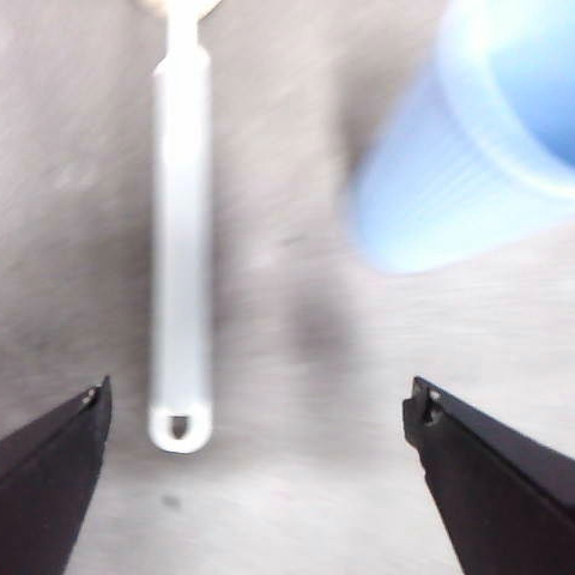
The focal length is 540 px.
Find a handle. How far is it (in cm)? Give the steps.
Location: (180, 240)
Opposite edges: (153, 227), (211, 227)
Size in pixels = 211 - 153 = 58 px
True size ≈ 2.5 cm
Depth = focal length × true size / size in pixels = 540 × 2.5 / 58 = 23.3 cm
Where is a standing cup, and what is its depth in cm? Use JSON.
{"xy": [492, 144], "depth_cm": 15.4}
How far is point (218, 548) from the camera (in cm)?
20.2
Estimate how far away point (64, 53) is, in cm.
24.6
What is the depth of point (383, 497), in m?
0.223
